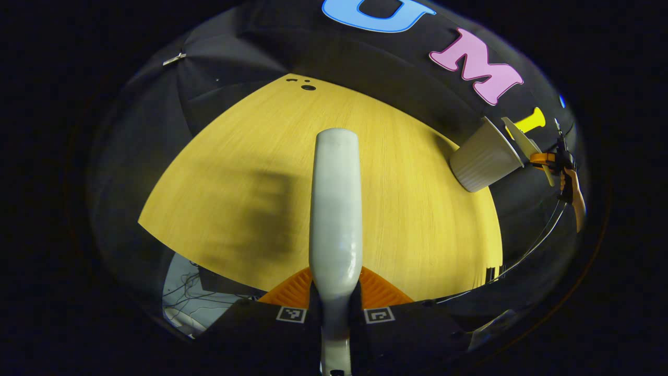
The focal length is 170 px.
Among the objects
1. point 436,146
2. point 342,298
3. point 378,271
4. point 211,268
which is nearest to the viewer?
point 342,298

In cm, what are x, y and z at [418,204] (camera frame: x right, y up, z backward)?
(19.8, -3.6, -35.1)

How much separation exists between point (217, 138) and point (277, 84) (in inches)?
14.70

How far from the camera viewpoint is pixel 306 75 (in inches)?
21.90

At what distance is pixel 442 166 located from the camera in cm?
48.6

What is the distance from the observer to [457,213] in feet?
1.279

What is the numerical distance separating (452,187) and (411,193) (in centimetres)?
22.5

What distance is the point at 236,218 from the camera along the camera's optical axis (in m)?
0.223

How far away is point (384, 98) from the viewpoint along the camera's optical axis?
0.590m

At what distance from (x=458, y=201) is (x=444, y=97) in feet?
1.537

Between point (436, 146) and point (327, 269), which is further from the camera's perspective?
point (436, 146)

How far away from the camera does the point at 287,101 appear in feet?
1.375

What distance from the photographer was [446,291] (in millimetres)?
246

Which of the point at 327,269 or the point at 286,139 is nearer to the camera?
the point at 327,269

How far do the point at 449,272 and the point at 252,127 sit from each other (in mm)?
598

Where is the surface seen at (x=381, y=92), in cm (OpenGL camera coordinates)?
(19.9, 46.3, -56.3)

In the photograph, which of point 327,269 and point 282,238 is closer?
point 327,269

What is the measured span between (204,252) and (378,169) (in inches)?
15.18

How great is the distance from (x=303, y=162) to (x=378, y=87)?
532mm

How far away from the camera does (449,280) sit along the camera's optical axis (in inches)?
10.40

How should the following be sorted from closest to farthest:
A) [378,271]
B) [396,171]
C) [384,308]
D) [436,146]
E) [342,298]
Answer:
[384,308]
[342,298]
[378,271]
[396,171]
[436,146]

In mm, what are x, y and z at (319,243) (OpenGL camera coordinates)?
(-9, -39, -104)

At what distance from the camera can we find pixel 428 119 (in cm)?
60.9
